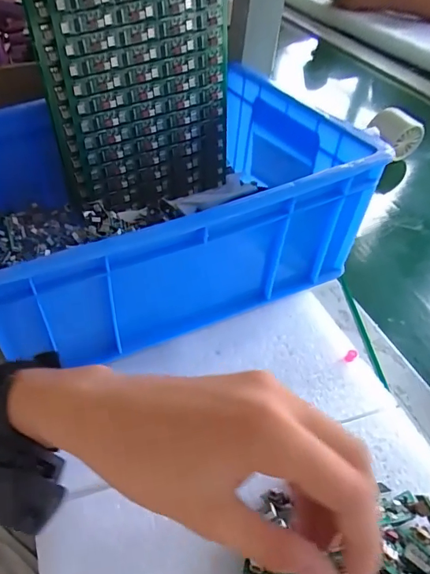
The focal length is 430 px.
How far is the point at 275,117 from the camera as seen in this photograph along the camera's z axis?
1.505 feet

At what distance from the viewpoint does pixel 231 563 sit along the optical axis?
24.8cm

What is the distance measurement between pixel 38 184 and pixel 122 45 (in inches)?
6.65

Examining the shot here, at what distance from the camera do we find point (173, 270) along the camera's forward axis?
347mm

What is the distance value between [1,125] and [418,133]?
0.551 metres

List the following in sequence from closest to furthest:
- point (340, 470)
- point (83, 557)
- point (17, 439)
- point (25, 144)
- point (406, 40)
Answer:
1. point (340, 470)
2. point (17, 439)
3. point (83, 557)
4. point (25, 144)
5. point (406, 40)

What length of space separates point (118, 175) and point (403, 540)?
386mm

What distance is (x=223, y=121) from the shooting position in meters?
0.476

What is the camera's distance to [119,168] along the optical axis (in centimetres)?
44.4

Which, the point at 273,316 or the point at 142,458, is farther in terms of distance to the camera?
the point at 273,316

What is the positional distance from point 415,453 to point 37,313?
0.279 metres

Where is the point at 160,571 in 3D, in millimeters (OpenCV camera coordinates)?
(-35, 173, 244)

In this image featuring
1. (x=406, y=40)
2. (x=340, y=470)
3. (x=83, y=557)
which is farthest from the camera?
(x=406, y=40)

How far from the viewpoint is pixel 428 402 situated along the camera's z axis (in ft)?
1.279

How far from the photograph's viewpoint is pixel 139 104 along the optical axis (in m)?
0.418

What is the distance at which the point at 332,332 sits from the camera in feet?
1.276

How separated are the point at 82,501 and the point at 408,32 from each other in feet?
3.325

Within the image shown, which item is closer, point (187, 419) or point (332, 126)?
point (187, 419)

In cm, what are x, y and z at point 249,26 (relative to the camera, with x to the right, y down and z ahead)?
(3.0, -29.8, 53.0)

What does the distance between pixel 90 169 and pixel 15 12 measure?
0.866 ft

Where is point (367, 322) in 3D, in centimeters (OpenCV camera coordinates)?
(14.2, 3.8, 45.4)

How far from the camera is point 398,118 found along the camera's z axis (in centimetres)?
64.6

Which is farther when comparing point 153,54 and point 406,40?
point 406,40
